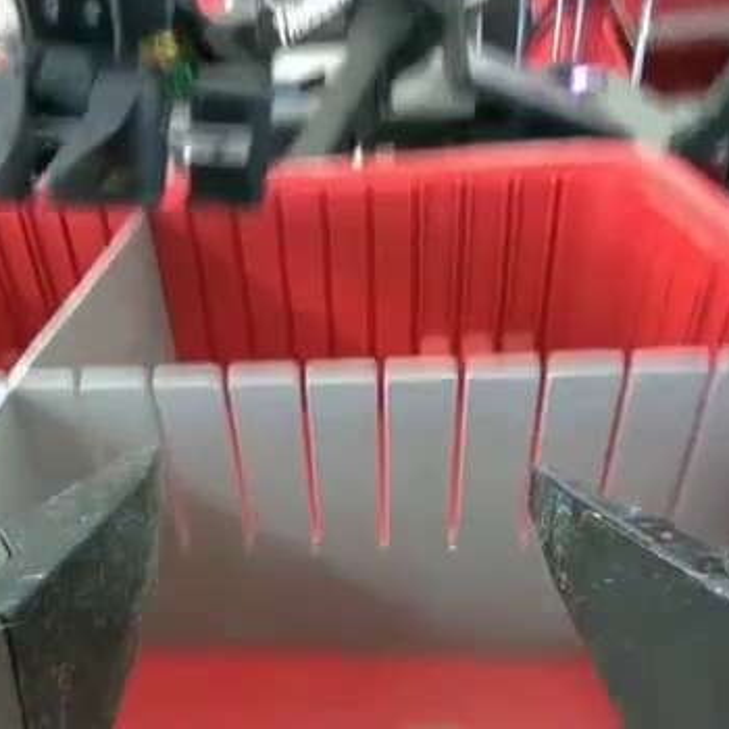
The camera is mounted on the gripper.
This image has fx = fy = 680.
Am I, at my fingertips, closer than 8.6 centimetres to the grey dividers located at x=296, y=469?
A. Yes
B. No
B
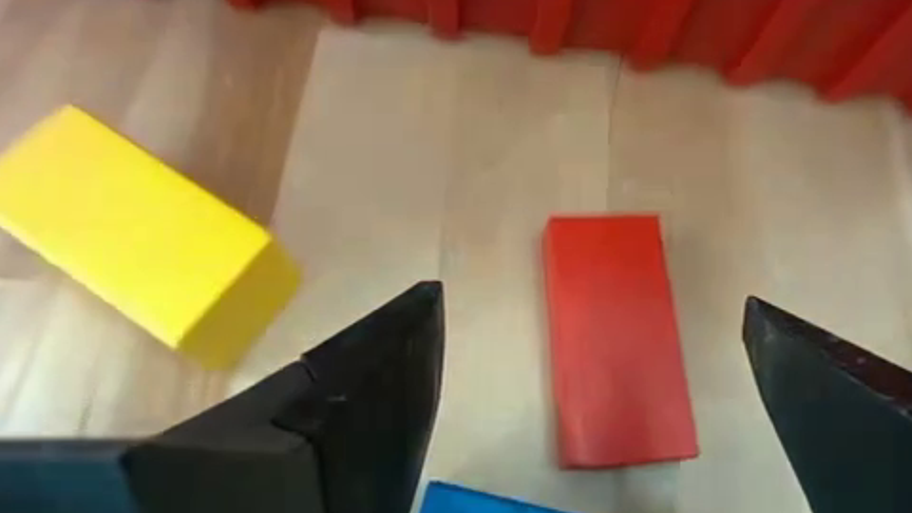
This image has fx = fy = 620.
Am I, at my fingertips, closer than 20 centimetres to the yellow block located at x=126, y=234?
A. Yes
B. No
A
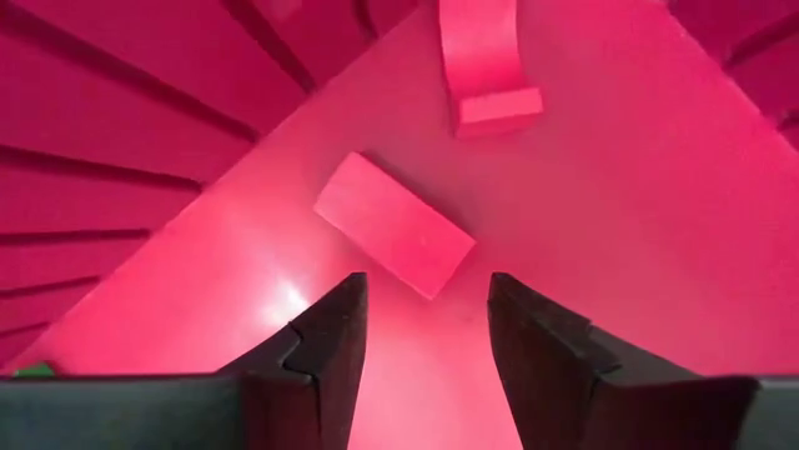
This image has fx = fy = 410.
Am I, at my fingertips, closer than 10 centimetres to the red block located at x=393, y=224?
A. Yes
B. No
A
